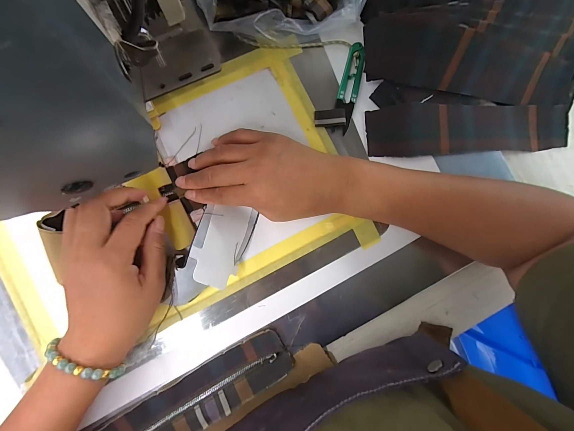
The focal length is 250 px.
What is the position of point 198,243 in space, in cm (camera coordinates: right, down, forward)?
(-8.0, 2.5, 22.9)

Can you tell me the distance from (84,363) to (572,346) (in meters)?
0.364

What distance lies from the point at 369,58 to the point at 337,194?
0.163 m

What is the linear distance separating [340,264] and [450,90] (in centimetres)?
23.5

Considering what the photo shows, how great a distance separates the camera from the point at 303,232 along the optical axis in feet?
0.922

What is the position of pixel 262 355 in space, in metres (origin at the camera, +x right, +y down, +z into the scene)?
(-0.025, 0.143, 0.260)

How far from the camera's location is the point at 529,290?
0.225 m

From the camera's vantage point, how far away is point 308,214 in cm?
24.5

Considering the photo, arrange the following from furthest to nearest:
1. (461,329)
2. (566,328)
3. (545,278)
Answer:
(461,329) → (545,278) → (566,328)

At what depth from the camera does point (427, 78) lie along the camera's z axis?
277mm

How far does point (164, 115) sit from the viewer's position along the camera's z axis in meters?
0.278

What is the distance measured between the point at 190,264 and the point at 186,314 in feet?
0.258

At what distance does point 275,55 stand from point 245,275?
0.250 m

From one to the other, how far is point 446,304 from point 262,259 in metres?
0.224

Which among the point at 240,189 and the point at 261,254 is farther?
the point at 261,254

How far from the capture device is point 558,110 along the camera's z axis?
32.8cm

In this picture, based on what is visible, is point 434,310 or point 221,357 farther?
point 434,310

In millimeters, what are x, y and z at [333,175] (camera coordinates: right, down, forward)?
(43, -38, 238)

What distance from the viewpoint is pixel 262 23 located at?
0.903 feet

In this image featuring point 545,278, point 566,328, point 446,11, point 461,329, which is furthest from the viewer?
point 461,329

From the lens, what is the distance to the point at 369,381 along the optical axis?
181 mm

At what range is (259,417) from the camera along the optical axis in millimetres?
215

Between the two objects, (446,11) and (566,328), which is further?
(446,11)
